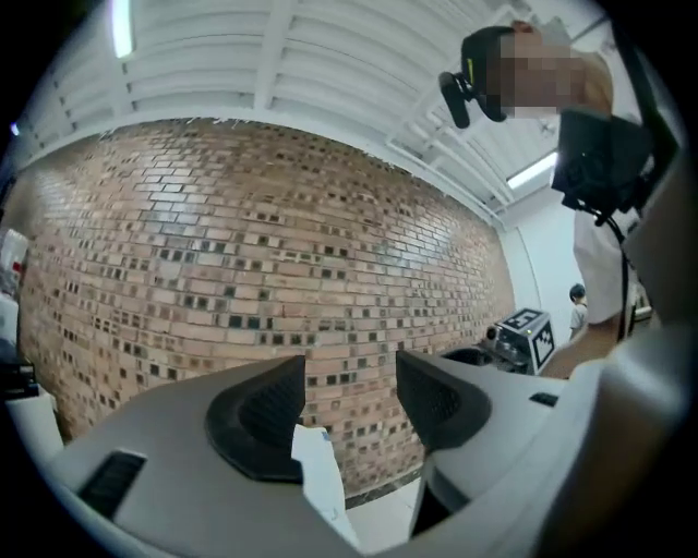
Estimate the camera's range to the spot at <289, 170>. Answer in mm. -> about 863 mm
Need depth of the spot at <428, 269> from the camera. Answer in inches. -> about 43.5 in
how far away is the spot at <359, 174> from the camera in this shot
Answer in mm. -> about 1094 mm
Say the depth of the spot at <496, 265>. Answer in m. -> about 1.777 m
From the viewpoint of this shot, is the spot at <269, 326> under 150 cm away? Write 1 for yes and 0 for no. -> 1
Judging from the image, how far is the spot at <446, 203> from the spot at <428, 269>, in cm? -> about 99.5 cm
